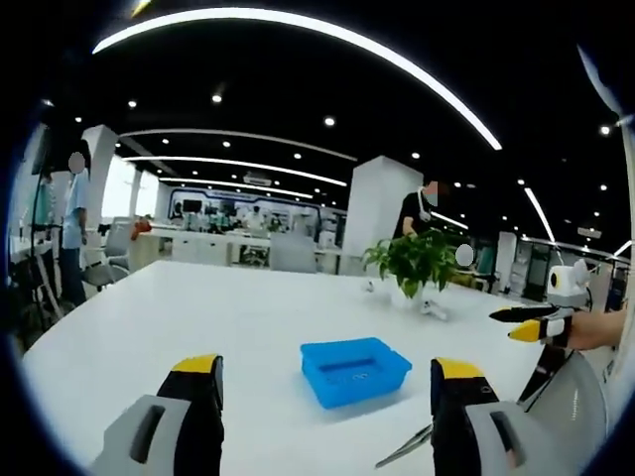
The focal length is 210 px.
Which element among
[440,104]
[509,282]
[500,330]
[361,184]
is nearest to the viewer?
[500,330]

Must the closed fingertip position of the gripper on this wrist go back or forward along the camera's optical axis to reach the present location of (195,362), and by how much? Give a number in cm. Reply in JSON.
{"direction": "back", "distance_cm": 3.4}

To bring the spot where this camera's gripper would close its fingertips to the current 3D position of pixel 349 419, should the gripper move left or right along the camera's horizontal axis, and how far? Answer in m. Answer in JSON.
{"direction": "right", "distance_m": 0.025}

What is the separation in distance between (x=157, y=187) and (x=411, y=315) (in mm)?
6969

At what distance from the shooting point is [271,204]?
5.064m

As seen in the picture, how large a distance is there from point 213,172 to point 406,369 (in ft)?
19.663

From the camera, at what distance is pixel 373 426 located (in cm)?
21.9

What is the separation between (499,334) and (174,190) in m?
6.886

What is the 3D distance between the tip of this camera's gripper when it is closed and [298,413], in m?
0.205

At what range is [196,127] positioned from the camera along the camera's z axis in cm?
266.4

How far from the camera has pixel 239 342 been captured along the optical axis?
0.390 metres

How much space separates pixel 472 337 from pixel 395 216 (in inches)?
114.16

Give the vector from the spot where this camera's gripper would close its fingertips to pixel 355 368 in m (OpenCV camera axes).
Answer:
(0.047, 0.156, 0.250)

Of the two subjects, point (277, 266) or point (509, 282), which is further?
point (509, 282)

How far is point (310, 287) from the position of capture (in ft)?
3.087

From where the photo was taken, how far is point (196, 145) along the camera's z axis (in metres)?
3.393

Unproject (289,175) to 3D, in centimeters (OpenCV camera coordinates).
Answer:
(-101.3, -208.2, 489.9)

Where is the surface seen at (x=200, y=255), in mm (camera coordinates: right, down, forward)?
(-1619, -35, 2284)

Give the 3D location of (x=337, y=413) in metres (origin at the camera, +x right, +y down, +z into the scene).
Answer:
(0.012, 0.226, 0.245)

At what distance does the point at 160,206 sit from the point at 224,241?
4.382m

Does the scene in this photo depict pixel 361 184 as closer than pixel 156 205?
Yes

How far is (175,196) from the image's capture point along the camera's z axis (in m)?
4.616

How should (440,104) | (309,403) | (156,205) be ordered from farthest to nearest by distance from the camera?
1. (156,205)
2. (440,104)
3. (309,403)

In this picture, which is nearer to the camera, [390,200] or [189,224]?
[390,200]

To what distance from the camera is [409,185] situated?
326.3cm

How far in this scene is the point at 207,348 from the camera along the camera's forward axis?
333mm

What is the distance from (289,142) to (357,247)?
2325 millimetres
